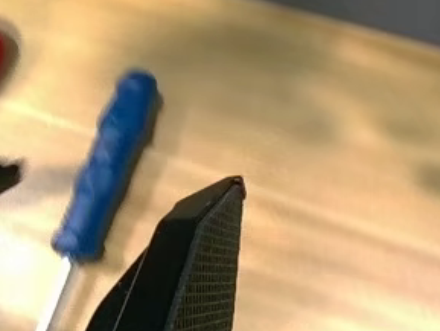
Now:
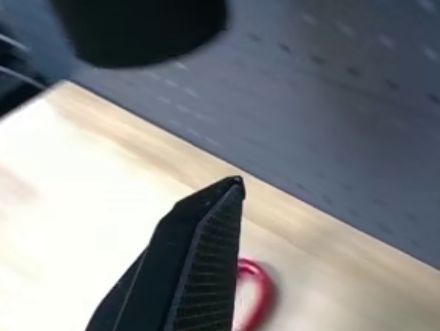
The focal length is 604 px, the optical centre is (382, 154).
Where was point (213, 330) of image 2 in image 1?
on the gripper
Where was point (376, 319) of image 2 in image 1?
[146, 51]
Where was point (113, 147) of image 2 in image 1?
out of view
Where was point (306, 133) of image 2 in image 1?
out of view
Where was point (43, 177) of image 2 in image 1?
out of view
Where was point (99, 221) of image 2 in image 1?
out of view
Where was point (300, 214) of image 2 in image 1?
out of view
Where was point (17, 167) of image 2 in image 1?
out of view
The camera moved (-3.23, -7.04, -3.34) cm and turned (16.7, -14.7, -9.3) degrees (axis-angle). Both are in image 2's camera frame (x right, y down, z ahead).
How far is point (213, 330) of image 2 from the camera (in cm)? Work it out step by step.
Same point in image 1: it moves with the camera, so can't triangulate
Depth: about 10.7 cm
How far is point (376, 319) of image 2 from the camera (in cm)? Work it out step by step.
Same point in image 1: (146, 51)
Lens distortion: small
With the camera's turn undone = (146, 51) rotated by (-16.7, 14.7, 9.3) degrees = (318, 207)
Shift in y = 207 - 319 = -112 px
Pixels from centre = 207 - 154 = 53 px
Depth = (focal length * move down - pixels from centre * move ahead) / shift = (604 * (-7.04) - 53 * (-3.34)) / (-112) = (-4252.16 - (-177.02)) / (-112) = -4075.14 / (-112) = 36.4 cm
